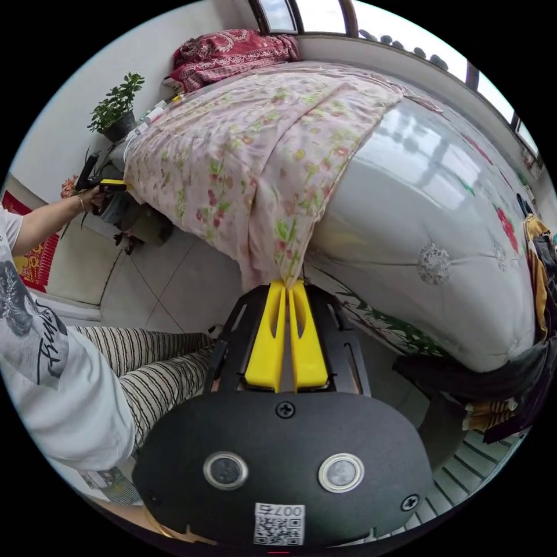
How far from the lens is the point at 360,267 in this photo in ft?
0.475

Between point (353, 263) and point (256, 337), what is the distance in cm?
11.9

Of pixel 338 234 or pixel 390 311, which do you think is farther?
pixel 390 311

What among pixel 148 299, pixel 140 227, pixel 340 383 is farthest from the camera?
pixel 148 299

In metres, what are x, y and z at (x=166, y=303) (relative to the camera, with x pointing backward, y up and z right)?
(-1.106, -0.150, -0.910)

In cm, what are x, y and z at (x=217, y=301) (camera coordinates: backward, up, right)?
(-104.7, -11.9, -42.6)

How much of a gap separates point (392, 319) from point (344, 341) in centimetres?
20.9

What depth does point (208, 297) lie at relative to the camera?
3.496 ft

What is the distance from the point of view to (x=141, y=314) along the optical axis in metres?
1.114

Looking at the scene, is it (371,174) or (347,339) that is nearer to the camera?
(347,339)

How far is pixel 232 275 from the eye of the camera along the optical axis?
1.061m

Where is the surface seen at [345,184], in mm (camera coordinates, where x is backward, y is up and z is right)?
(-118, 86, 56)

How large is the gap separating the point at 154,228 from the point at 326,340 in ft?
4.998

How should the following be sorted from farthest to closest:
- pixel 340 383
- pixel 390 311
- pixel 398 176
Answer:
1. pixel 390 311
2. pixel 398 176
3. pixel 340 383

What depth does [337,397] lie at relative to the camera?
46mm

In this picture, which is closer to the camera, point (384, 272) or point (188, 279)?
point (384, 272)

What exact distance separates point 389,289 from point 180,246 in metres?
1.460

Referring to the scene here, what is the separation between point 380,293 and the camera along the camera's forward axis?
156mm

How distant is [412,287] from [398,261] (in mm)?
29

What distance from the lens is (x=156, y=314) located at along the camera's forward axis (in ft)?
3.594

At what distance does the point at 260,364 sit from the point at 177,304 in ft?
4.244

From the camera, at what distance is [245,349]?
0.227ft

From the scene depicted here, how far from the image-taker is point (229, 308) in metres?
1.021
